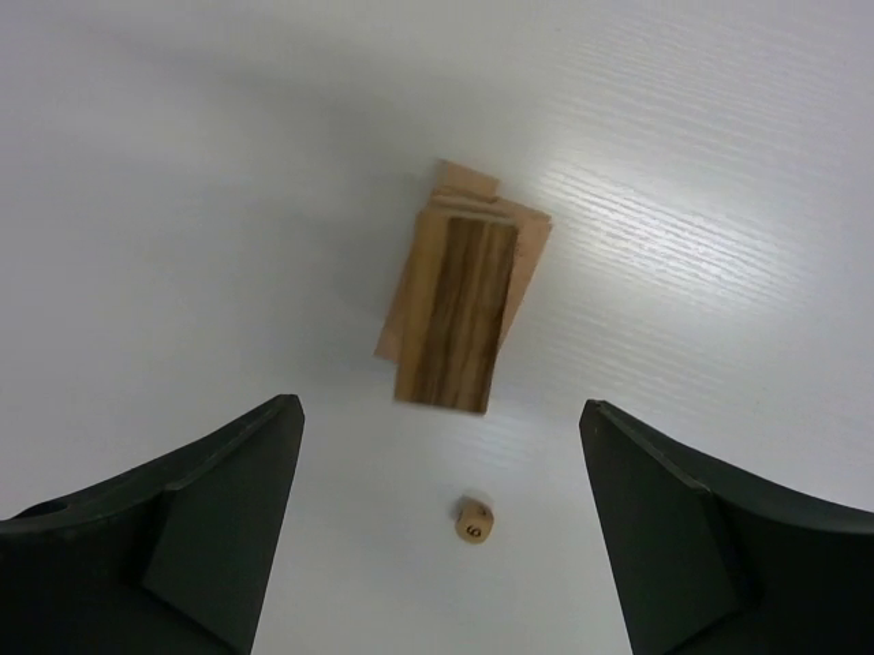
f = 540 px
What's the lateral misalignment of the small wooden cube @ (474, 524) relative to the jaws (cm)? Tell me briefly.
1.6 centimeters right.
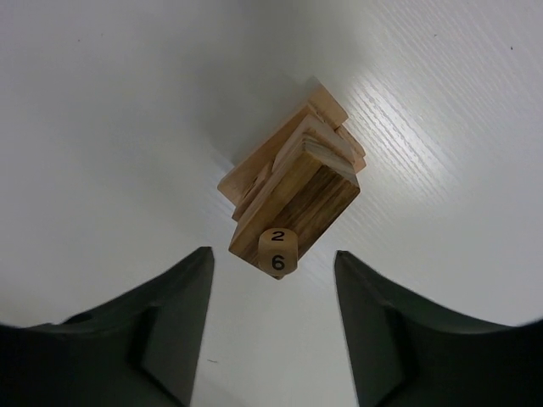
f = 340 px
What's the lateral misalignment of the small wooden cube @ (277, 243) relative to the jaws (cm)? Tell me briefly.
0.3 centimeters right.
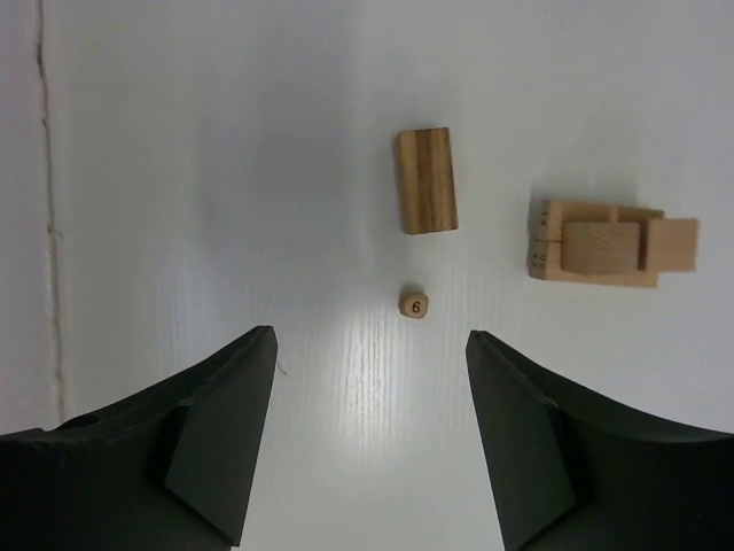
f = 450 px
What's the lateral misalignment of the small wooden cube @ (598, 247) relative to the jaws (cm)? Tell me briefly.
12.9 centimeters right.
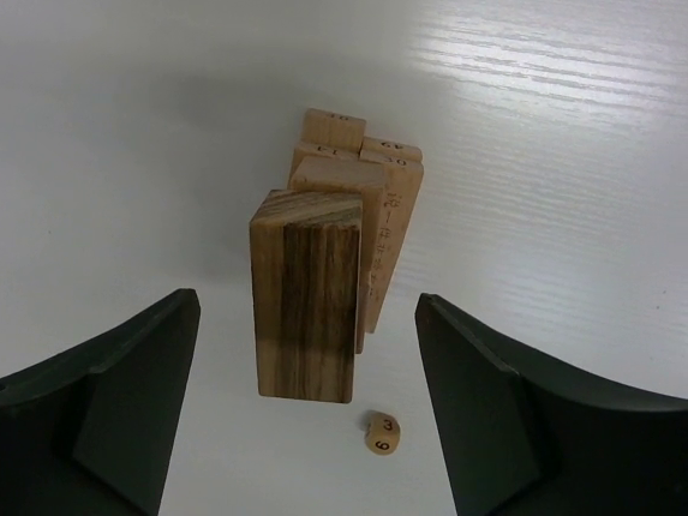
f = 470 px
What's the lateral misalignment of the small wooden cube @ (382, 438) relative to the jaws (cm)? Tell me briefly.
3.9 centimeters right.
